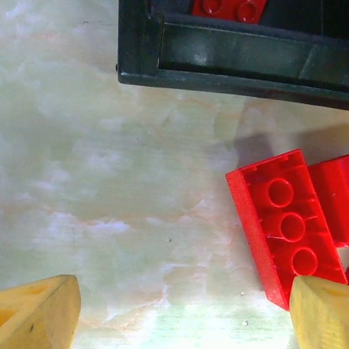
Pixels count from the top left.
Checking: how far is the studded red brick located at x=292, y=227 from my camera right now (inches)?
That's 5.4 inches.

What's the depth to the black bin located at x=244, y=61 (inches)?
Maybe 4.9 inches.

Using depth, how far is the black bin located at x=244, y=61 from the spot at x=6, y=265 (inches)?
Straight line: 5.2 inches.

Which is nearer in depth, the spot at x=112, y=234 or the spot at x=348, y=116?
The spot at x=112, y=234, I think.

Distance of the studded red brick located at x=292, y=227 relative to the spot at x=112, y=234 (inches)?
Close to 3.2 inches.

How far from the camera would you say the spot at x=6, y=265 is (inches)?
5.2 inches.

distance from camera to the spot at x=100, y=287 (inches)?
Estimated at 5.4 inches.

